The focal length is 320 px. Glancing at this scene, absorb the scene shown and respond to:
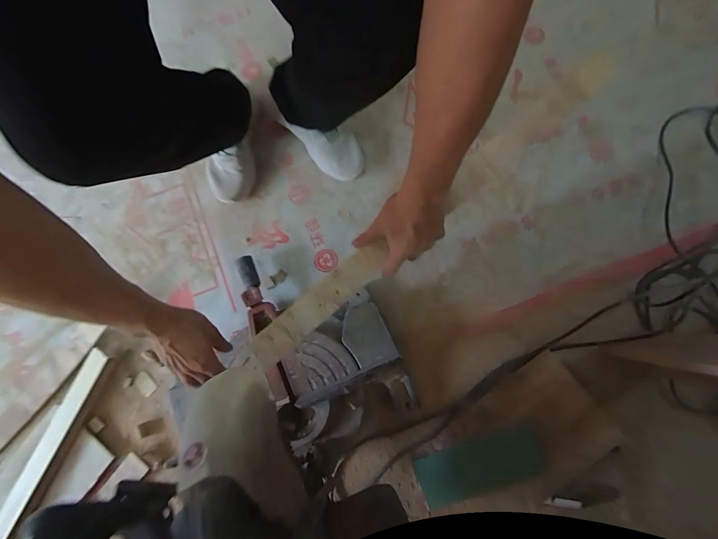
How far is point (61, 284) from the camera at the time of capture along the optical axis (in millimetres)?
279

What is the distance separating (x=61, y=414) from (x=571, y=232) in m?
1.150

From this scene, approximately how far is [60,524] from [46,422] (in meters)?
0.572

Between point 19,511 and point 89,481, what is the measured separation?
0.118m

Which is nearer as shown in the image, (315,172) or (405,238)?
(405,238)

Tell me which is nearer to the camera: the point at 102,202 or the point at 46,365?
the point at 46,365

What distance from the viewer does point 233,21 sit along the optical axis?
804mm

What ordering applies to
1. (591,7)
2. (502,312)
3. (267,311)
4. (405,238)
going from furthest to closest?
1. (591,7)
2. (502,312)
3. (267,311)
4. (405,238)

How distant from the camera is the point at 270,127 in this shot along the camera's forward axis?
0.768 metres

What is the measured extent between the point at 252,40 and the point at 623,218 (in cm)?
100.8

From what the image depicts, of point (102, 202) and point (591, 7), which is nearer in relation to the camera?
point (102, 202)

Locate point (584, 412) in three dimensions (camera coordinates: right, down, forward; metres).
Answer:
(0.427, 0.271, 0.603)

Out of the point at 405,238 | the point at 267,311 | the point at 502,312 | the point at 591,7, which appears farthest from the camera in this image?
the point at 591,7

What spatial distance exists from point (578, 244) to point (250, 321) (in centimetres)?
73.9

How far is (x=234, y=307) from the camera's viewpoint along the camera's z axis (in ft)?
2.304

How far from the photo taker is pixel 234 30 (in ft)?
2.646

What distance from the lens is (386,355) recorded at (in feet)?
2.026

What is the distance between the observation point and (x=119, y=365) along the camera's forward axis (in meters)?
0.666

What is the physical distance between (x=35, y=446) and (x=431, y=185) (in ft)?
2.883

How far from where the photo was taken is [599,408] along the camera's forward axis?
0.627 m

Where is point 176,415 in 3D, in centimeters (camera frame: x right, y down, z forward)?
(-33.7, 27.0, 58.8)

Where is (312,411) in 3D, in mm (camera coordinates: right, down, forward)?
(-88, 268, 600)

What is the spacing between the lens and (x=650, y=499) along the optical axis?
69.1 cm
